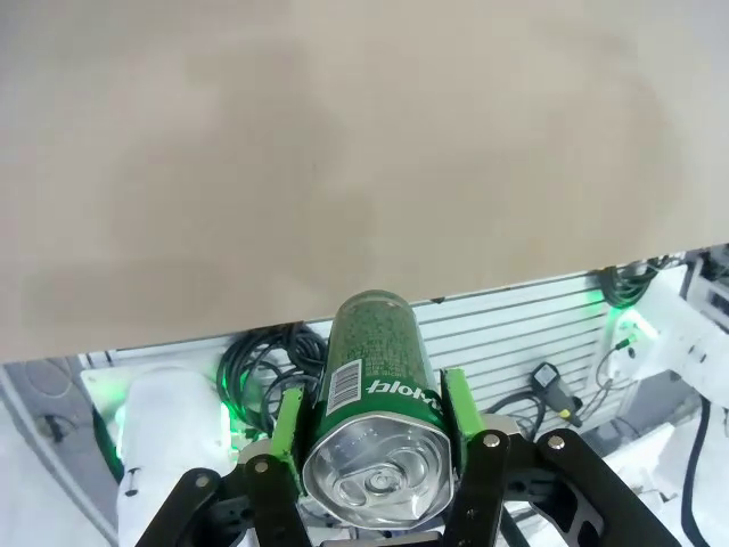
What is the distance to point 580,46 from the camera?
0.303m

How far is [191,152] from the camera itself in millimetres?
245

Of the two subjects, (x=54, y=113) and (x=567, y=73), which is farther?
(x=567, y=73)

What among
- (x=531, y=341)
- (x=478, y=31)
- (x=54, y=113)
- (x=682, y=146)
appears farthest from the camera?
(x=531, y=341)

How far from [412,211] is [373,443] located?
243 millimetres

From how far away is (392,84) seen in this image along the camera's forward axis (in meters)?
0.273

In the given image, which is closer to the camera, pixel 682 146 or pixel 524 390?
pixel 682 146

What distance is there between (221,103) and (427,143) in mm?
156

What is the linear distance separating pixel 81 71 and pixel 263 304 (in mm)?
217

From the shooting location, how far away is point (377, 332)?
0.163 metres

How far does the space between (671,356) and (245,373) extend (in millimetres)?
668

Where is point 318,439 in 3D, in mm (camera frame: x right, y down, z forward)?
(-11, 45, 114)

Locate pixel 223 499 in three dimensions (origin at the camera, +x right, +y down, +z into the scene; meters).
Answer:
(-0.034, 0.056, 0.093)

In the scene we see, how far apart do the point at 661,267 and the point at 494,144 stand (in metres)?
0.526

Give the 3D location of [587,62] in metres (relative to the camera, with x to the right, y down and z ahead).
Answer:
(0.220, -0.211, 0.313)

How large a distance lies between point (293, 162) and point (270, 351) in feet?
0.835

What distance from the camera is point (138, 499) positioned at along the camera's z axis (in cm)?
33.3

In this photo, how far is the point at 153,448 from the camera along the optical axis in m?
0.380

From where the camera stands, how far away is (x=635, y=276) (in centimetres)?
60.0

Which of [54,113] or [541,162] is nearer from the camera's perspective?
[54,113]

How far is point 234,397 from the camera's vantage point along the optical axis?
446mm

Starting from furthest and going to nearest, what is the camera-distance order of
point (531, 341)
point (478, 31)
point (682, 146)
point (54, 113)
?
point (531, 341), point (682, 146), point (478, 31), point (54, 113)

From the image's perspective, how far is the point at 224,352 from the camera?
45.0cm
